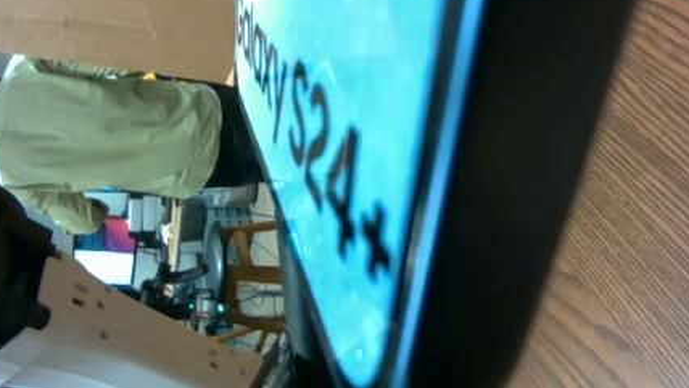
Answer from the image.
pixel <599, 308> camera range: 30.5 cm
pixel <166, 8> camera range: 73.0 cm
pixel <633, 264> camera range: 28.7 cm
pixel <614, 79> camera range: 30.0 cm
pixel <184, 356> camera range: 33.3 cm
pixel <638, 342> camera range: 28.2 cm
